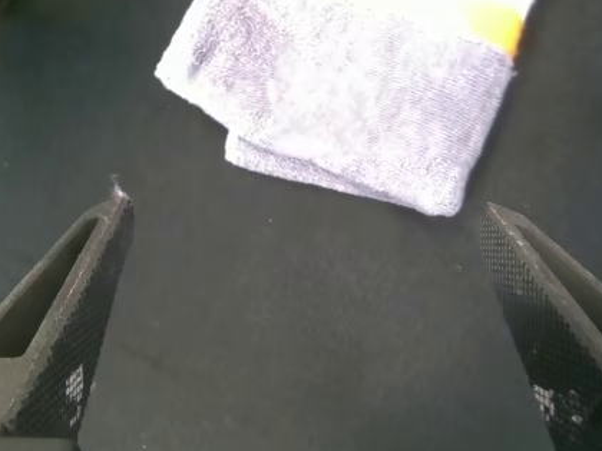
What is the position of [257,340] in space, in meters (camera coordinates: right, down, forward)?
(-0.028, 0.074, 0.297)

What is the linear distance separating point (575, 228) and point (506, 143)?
0.064 metres

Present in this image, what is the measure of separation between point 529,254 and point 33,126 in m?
0.313

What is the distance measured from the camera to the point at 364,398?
294mm

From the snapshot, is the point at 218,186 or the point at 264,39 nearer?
the point at 264,39

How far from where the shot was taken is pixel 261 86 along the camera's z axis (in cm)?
24.6

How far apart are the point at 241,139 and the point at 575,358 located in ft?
0.699

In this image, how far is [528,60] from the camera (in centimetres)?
28.2

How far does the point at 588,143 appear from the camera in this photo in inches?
11.10

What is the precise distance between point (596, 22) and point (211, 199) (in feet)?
0.816

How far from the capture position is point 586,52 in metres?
0.280

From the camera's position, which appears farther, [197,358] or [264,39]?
[197,358]

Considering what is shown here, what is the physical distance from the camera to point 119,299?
30.2 centimetres

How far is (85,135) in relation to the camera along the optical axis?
11.84 inches

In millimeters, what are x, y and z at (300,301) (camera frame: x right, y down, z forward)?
(-1, 48, 295)

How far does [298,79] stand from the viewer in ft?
0.813

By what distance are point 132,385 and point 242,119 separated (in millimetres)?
192

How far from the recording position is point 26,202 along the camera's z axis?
0.998ft

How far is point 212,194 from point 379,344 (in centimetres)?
14.1

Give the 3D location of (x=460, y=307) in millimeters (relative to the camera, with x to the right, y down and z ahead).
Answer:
(97, 50, 289)

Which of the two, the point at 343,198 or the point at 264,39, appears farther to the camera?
the point at 343,198
